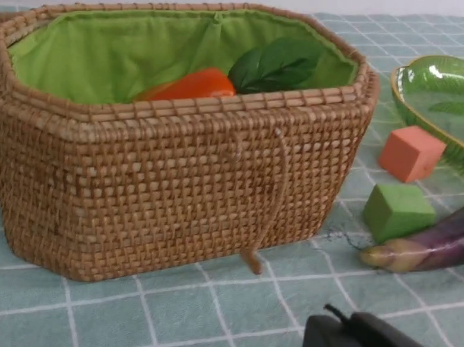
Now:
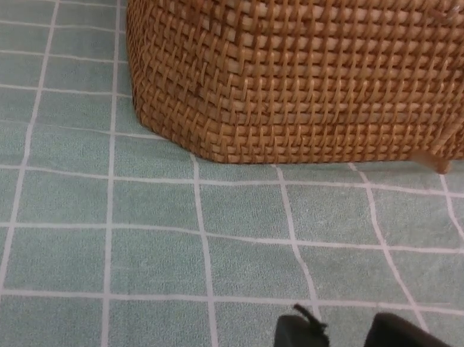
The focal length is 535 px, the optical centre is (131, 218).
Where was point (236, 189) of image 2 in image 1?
[103, 305]
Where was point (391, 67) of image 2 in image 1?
[205, 193]
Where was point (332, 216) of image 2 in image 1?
[184, 316]
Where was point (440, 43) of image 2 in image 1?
[238, 172]
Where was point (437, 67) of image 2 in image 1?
[241, 187]
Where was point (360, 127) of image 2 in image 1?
[195, 237]
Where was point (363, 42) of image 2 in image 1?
[179, 180]
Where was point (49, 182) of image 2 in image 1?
out of view
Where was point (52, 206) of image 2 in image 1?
out of view
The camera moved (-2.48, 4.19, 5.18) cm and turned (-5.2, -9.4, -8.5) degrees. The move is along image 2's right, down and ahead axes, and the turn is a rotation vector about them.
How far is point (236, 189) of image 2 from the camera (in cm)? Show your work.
Match in image 1: (103, 305)
Lens distortion: small
With the camera's turn undone = (103, 305) rotated by (5.2, 9.4, 8.5) degrees = (182, 257)
Parallax in y = 257 - 189 = 68 px
Pixels from centre = 257 - 218 = 39 px
Depth = (focal length × move down - pixels from centre × move ahead) / parallax = (535 × 4.19 - 39 × 5.18) / 68 = (2241.65 - 202.02) / 68 = 2039.63 / 68 = 30.0 cm
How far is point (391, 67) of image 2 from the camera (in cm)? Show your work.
Match in image 1: (205, 193)
Lens distortion: small
With the camera's turn undone = (205, 193) rotated by (5.2, 9.4, 8.5) degrees = (305, 161)
Parallax in y = 161 - 67 = 94 px
Pixels from centre = 161 - 218 = -57 px
Depth = (focal length × move down - pixels from centre × move ahead) / parallax = (535 × 4.19 - (-57) × 5.18) / 94 = (2241.65 - (-295.26)) / 94 = 2536.91 / 94 = 27.0 cm
